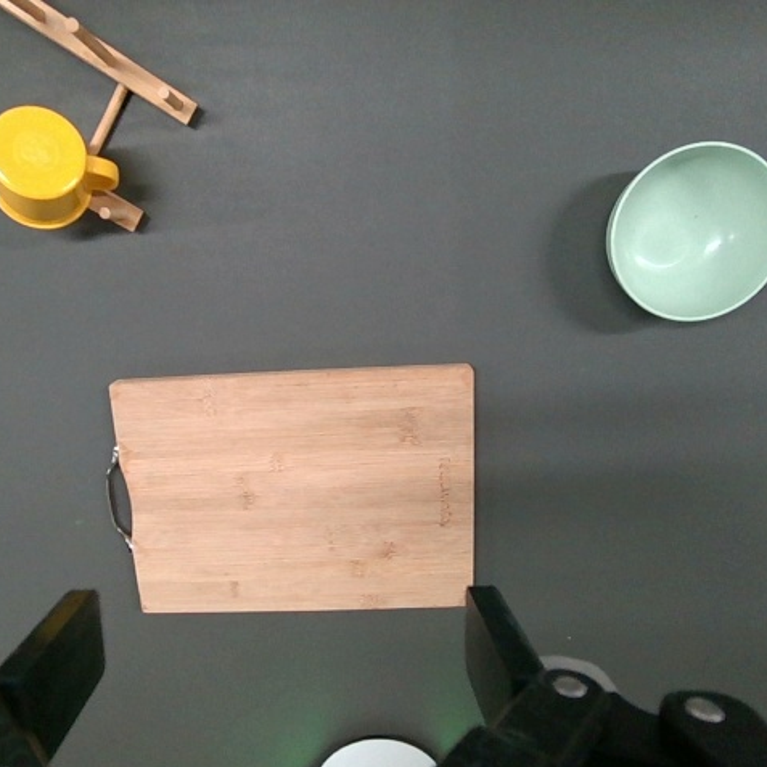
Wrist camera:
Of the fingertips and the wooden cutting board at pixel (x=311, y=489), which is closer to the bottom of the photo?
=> the fingertips
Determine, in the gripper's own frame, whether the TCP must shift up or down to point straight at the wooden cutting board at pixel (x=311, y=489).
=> down
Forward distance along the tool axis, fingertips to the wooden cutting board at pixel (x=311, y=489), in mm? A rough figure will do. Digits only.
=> 421
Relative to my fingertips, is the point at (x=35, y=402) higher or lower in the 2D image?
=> higher
